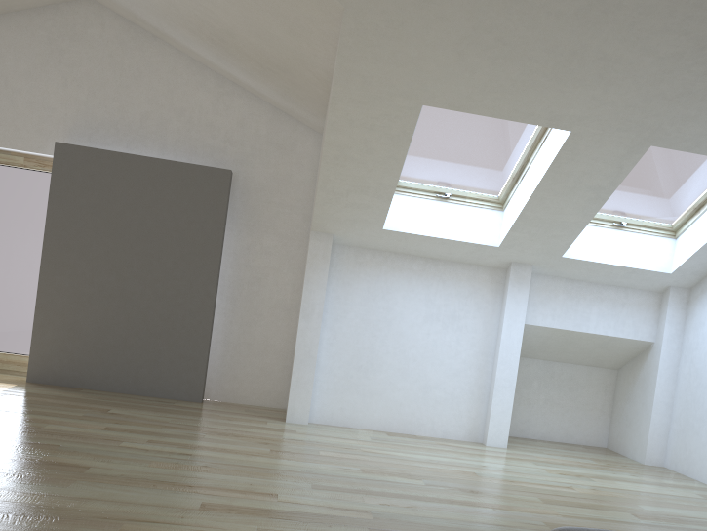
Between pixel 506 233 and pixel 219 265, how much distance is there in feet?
9.24

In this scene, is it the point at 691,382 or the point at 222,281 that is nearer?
the point at 691,382

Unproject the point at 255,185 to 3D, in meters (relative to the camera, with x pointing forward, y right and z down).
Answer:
(8.81, -0.97, -0.77)

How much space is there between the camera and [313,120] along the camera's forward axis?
8.48m

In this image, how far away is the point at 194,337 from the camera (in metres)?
8.38

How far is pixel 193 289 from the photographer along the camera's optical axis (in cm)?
841

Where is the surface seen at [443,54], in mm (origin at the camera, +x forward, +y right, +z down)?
(5467, 557, -1289)

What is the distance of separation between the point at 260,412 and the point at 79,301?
1.98 m

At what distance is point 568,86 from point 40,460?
3.87 m

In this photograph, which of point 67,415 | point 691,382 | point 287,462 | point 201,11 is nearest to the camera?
point 287,462

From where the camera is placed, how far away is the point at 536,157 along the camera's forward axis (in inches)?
270

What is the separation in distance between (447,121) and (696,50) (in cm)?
208

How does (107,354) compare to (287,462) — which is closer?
(287,462)

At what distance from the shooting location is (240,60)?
25.6 feet

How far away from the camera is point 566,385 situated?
8927mm

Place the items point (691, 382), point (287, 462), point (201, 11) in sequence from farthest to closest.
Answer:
1. point (691, 382)
2. point (201, 11)
3. point (287, 462)

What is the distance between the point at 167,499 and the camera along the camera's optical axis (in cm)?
422

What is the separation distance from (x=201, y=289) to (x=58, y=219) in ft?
4.70

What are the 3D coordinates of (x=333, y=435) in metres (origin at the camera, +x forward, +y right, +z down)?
(7.21, -0.18, 1.43)

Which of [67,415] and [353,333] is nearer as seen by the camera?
[67,415]

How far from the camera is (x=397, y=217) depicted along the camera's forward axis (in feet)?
25.1

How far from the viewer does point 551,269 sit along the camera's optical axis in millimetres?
7993

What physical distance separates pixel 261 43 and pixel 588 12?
2.81 meters
